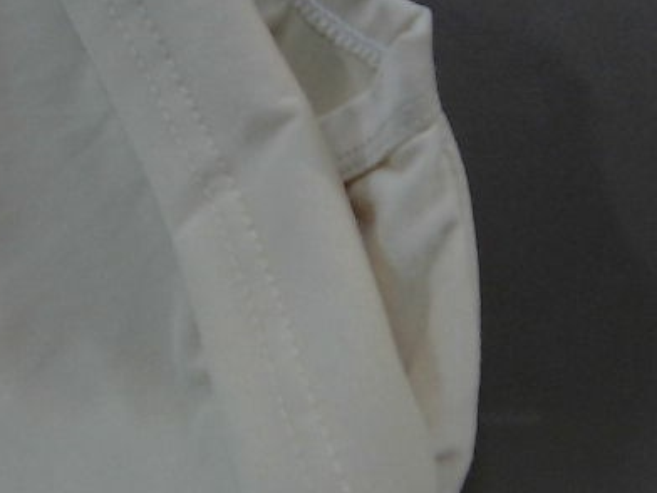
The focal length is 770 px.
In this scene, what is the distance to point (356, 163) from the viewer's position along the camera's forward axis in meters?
0.177

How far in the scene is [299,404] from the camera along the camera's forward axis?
0.507 feet

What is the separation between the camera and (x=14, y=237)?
194 millimetres

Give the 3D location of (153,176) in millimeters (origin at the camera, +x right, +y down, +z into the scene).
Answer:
(-40, -16, 173)

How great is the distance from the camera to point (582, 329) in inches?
7.12

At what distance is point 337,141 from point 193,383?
2.61 inches

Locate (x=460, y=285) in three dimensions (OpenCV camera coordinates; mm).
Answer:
(29, 9, 172)

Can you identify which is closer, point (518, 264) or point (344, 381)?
point (344, 381)

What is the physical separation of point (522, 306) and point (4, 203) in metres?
0.130

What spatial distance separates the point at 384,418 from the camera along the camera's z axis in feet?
0.506

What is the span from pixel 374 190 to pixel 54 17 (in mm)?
89

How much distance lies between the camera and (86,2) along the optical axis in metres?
0.177

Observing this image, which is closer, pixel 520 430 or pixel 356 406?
pixel 356 406

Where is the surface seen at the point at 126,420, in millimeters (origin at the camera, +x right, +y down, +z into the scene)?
(-50, 43, 191)

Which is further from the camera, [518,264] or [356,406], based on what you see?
[518,264]

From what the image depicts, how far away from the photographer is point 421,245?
172 millimetres

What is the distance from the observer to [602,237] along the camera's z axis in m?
0.177

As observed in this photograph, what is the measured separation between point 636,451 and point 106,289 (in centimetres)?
13.0

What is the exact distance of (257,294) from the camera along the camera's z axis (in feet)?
0.531

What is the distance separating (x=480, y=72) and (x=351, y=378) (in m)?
0.075

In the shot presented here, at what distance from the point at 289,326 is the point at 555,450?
0.073 meters
